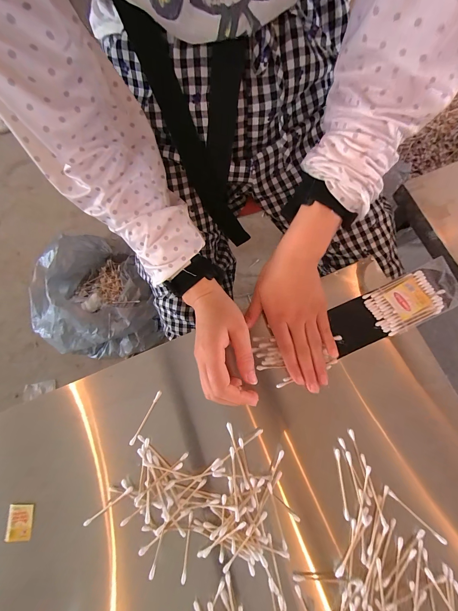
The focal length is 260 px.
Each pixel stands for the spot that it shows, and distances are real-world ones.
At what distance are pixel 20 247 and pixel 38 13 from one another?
42.95 inches

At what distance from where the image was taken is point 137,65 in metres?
0.280

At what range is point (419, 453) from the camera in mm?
1336

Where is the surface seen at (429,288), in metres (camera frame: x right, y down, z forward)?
(0.256, -0.021, 0.328)

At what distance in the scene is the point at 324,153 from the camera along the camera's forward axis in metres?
0.266

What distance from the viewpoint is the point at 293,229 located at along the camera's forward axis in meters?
0.304

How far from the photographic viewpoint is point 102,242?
2.936ft

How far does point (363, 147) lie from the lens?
24.9cm

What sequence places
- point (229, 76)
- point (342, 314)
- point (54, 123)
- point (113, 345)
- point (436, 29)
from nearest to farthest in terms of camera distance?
point (436, 29) → point (54, 123) → point (229, 76) → point (342, 314) → point (113, 345)

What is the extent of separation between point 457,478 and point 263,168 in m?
1.706

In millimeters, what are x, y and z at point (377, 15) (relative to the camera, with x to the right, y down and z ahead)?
(113, -222, 197)

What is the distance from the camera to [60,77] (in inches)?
8.07

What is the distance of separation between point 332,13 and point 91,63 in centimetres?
25.9

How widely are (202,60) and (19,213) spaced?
43.87 inches

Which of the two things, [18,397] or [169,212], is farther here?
[18,397]

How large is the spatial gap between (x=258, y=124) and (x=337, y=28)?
12.9cm

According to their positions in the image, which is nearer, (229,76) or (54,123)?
(54,123)

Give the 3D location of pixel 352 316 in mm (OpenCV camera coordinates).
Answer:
(162, 14, 336)

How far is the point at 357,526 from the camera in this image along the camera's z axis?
0.930 feet

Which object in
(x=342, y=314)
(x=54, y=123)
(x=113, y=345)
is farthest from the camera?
(x=113, y=345)

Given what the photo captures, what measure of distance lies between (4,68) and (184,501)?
42.9 centimetres

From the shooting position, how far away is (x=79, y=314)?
72.2cm

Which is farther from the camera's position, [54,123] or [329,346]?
[329,346]
